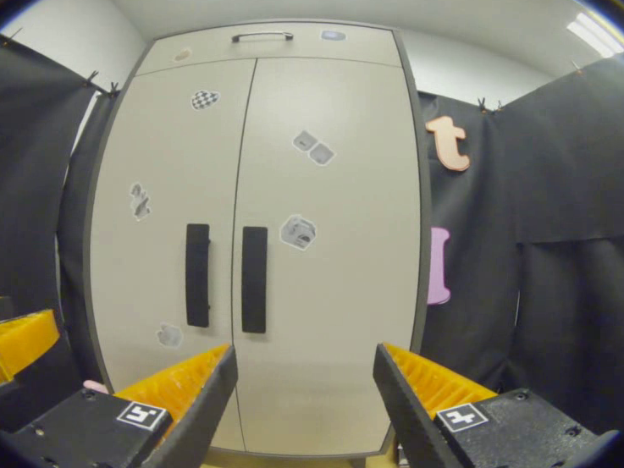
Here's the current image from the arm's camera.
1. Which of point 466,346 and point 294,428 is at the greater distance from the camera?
Point 466,346 sits farther back.
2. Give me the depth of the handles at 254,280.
The handles at 254,280 sits about 31.5 cm away.
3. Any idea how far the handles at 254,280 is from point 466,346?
The distance is about 99.7 cm.
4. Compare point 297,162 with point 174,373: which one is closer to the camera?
Looks like point 174,373.
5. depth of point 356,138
I'd estimate 36.4 cm.
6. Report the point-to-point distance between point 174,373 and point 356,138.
37.3 cm or so.
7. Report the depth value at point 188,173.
Around 34.8 cm.
